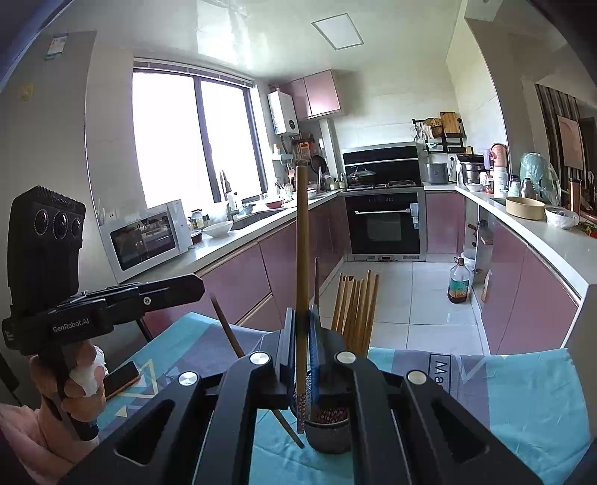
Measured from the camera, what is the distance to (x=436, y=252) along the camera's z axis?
204.8cm

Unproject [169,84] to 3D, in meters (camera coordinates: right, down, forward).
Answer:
(-1.023, -1.370, 1.185)

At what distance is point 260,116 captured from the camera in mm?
2081

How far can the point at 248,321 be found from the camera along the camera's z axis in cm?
111.2

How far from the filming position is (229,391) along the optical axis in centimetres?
6.1

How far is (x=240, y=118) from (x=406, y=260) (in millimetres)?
2283

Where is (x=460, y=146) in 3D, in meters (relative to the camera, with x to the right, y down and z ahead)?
(1.813, -1.269, 1.885)

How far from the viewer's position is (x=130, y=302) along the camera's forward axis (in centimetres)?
10.2

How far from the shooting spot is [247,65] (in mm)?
1619

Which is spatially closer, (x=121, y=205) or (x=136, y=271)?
(x=136, y=271)

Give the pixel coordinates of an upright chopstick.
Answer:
(301, 239)

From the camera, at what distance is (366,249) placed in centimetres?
239.4

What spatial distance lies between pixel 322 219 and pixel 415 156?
133.3cm

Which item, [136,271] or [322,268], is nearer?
[136,271]

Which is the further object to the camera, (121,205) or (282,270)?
(282,270)

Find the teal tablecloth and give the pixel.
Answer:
(522, 392)

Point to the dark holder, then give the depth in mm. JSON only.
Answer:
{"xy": [328, 429], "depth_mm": 180}

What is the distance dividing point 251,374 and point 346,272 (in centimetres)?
227.7

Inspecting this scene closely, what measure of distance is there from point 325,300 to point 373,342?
0.658 m

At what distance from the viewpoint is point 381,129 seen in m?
2.263
